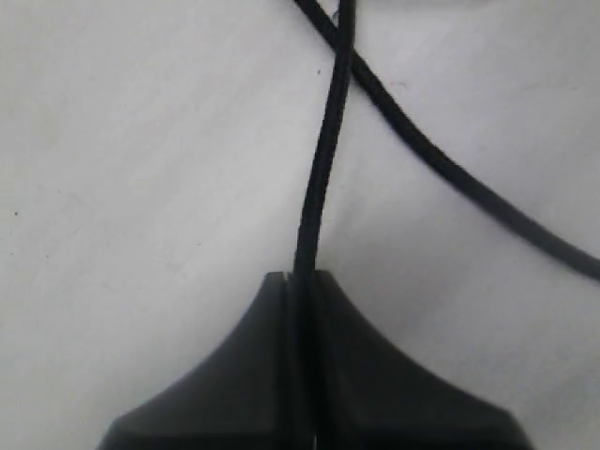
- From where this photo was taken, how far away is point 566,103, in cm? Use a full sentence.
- The range from the camera to point 566,103 is 15.8 cm.
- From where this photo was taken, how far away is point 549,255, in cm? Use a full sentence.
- The range from the camera to point 549,255 is 15.6 cm.
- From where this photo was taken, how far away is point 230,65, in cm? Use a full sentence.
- The range from the camera to point 230,65 is 18.1 cm.
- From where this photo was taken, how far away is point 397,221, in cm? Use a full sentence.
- The range from the camera to point 397,221 is 16.5 cm.
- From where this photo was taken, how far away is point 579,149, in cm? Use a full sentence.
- The range from the camera to point 579,149 is 15.7 cm.
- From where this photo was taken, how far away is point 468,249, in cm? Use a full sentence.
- The range from the camera to point 468,249 is 16.0 cm.
